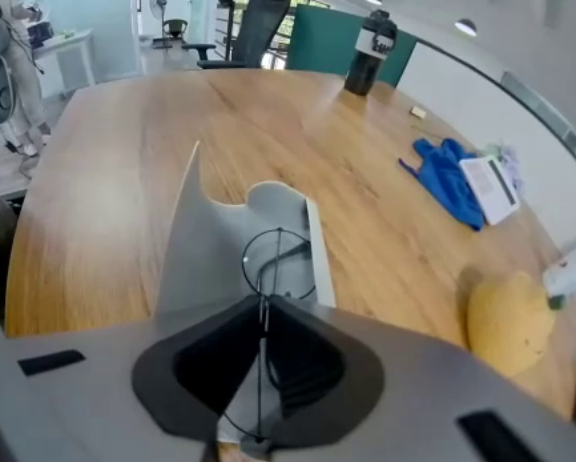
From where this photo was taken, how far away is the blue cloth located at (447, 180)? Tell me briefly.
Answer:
From the lens, the blue cloth located at (447, 180) is about 267 mm away.
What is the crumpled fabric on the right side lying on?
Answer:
It is lying on the wooden table.
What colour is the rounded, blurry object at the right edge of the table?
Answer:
Yellow
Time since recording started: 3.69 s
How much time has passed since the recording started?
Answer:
3.69 seconds have passed since the recording started.
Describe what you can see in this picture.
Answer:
A gripper reaches over a wooden table holding a pale curved holder with thin black wire-like parts, a dark bottle, a blue cloth and a yellow object, with an office chair in the room behind.
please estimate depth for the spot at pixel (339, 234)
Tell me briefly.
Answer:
In camera coordinates, the spot at pixel (339, 234) has a depth of 181 mm.
